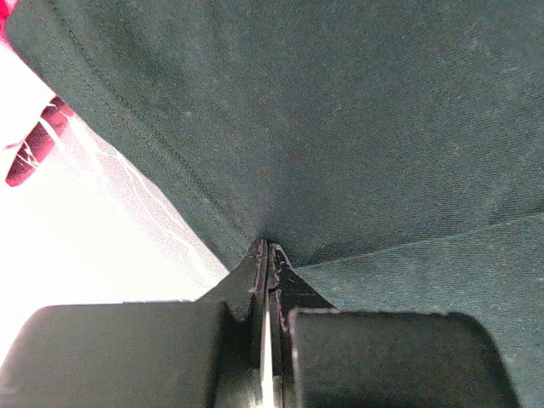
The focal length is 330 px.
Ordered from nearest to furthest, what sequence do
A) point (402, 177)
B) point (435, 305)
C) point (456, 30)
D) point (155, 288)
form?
point (456, 30) → point (402, 177) → point (435, 305) → point (155, 288)

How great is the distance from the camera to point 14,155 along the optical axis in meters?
0.203

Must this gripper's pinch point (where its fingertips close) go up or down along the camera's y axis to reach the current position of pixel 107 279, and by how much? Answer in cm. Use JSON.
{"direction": "down", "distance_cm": 4.2}

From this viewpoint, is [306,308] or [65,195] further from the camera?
[65,195]

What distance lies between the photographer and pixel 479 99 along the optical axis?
0.081m

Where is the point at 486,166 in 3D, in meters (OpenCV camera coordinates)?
(0.057, -0.011, 0.088)

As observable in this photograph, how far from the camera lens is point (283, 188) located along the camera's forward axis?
0.404ft

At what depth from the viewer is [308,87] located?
9.8cm

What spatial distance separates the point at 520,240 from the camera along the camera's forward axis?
9.6cm

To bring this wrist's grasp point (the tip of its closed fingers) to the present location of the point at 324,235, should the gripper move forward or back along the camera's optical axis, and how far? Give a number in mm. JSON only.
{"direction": "back", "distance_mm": 21}

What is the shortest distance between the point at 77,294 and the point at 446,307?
32.4 centimetres

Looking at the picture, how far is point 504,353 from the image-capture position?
12.3cm

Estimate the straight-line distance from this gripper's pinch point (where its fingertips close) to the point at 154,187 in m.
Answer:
0.068

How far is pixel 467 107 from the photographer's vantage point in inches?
3.26

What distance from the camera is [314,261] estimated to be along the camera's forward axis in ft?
0.458

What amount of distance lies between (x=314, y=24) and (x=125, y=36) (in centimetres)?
7.1

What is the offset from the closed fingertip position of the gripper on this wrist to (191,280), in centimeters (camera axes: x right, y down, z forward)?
(-5.0, 2.7, 6.1)

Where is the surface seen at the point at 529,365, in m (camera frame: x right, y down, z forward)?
(0.095, 0.059, 0.122)

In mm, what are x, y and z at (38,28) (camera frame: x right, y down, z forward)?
(-91, -69, 127)

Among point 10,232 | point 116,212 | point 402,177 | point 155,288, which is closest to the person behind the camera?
point 402,177

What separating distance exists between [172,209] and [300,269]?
7.5 cm

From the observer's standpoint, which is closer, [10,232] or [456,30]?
[456,30]

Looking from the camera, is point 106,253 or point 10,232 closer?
point 106,253

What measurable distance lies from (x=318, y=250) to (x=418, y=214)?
0.141 ft

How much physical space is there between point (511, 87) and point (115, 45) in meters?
0.126

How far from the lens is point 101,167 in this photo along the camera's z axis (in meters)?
0.181

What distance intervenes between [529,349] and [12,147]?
0.265 m
